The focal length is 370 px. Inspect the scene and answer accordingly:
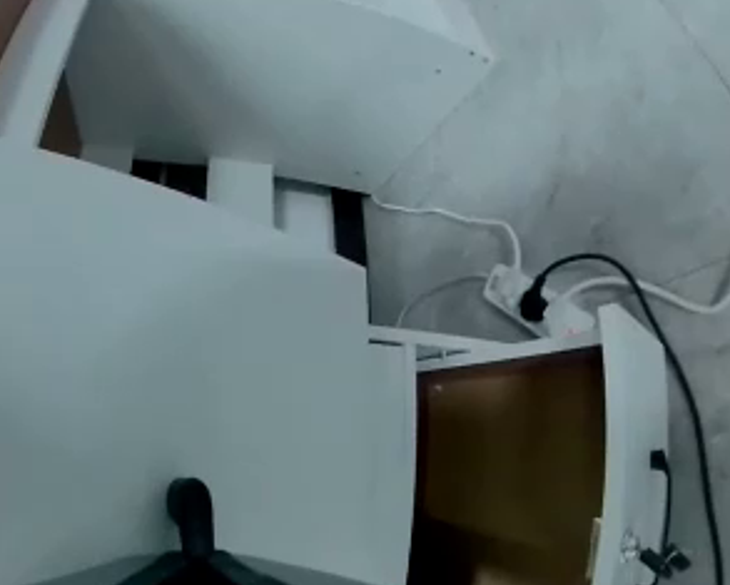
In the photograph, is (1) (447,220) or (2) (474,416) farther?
(1) (447,220)

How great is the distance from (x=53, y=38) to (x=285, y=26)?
0.342 metres

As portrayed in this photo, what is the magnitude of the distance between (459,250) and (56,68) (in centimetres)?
66.7

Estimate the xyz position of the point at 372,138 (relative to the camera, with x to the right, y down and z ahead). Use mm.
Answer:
(28, -321, 821)

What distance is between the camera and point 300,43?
0.584 meters

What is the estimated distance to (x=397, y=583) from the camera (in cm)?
28.5

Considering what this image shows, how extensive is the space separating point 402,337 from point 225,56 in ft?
1.773

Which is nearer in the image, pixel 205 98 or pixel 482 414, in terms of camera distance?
pixel 482 414

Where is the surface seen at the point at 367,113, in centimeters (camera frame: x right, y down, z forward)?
(2.1, -34.6, 75.4)

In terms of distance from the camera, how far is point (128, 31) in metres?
0.472

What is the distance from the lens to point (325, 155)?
0.857 m

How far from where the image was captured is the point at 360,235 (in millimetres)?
1043

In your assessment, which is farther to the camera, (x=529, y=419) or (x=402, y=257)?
(x=402, y=257)

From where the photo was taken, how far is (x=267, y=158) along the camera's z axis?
83.4 cm

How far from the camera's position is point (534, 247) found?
1.934 feet

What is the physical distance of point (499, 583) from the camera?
1.181ft

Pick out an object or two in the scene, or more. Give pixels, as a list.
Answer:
- drawer handle (663,561)

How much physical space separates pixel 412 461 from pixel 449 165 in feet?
1.987
